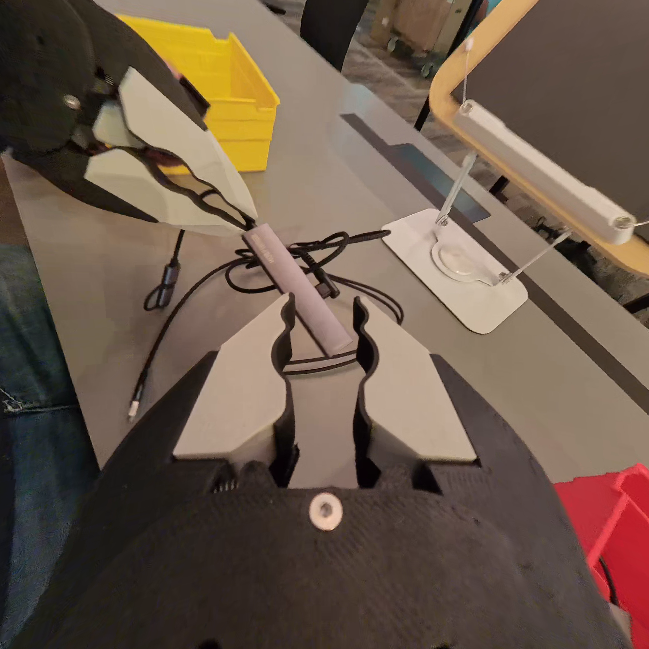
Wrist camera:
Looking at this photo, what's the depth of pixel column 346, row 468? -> 25.3 cm
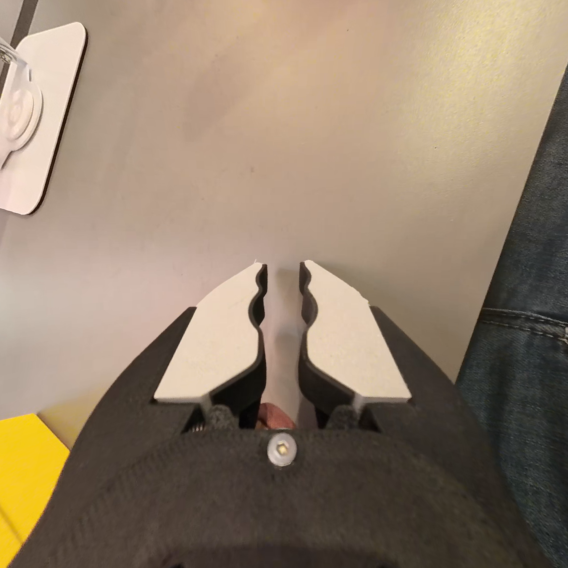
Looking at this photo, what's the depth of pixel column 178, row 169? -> 19.5 cm
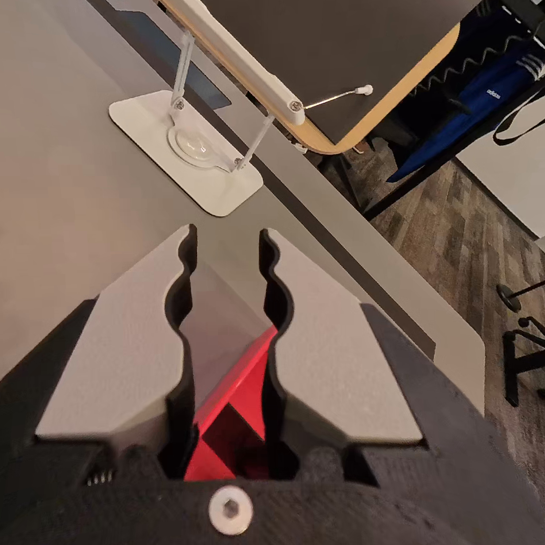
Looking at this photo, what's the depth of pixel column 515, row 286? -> 336.3 cm
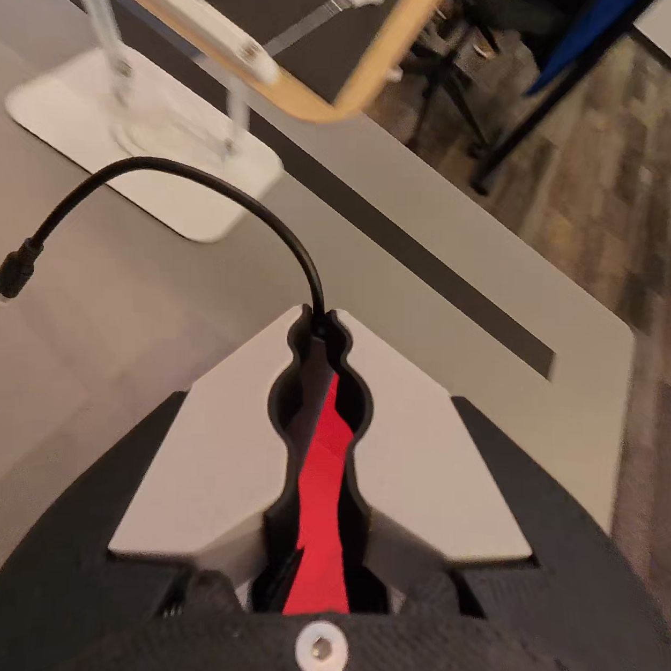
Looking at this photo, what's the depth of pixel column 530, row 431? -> 48.7 cm
